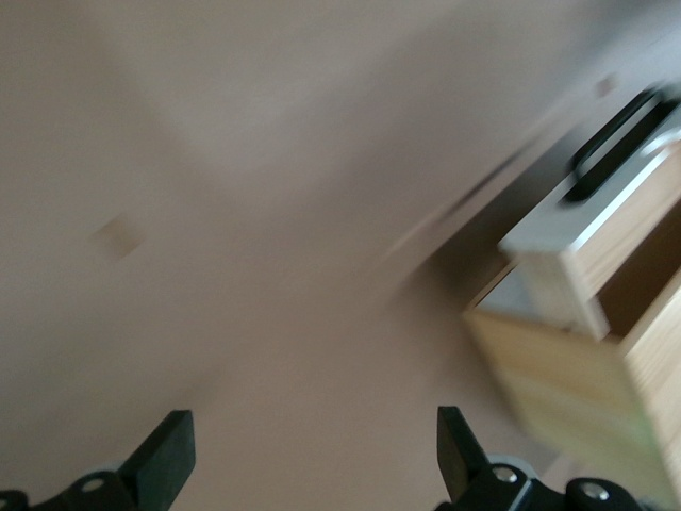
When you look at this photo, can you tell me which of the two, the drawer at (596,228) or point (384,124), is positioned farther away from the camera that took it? point (384,124)
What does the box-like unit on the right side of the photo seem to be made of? It seems to be made mostly of light-coloured wood.
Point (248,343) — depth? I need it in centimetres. 40.5 cm
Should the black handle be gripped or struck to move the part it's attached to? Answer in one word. Gripped
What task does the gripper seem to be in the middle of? It seems to be opening or closing a small wooden drawer.
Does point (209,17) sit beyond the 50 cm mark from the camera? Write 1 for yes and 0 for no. 0
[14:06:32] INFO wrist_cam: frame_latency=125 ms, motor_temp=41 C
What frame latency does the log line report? The log line reports a frame latency of 125 ms.
